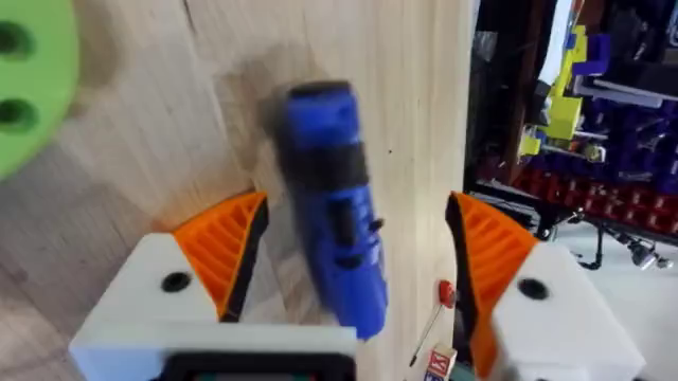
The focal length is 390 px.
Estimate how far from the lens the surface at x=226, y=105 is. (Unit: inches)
Approximately 7.1 in.
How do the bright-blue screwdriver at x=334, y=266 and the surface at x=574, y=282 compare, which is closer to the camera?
The surface at x=574, y=282.
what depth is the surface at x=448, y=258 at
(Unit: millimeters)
Roughly 547 mm from the viewpoint.
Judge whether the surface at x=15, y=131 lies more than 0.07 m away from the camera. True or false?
true
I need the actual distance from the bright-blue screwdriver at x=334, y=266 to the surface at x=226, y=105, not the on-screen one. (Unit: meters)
Approximately 0.110 m.
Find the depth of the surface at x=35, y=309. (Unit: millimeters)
Roughly 136 mm.
